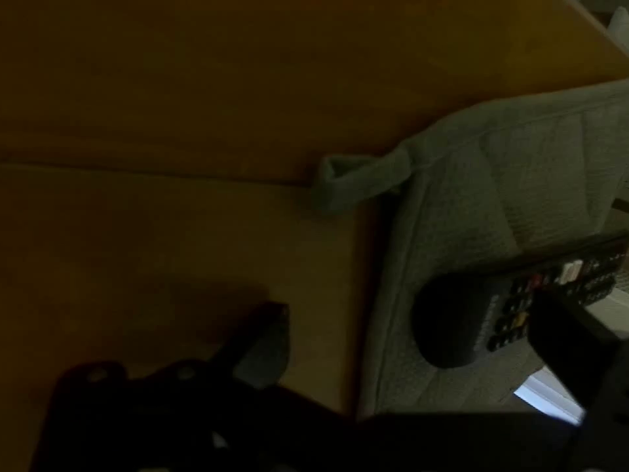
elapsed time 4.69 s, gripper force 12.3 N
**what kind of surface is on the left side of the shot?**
It's a brown surface that looks like wood.

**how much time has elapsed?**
4.69 s have elapsed.

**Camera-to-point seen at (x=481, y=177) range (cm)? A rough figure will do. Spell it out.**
seventeen centimetres

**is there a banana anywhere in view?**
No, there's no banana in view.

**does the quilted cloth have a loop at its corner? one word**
Yes

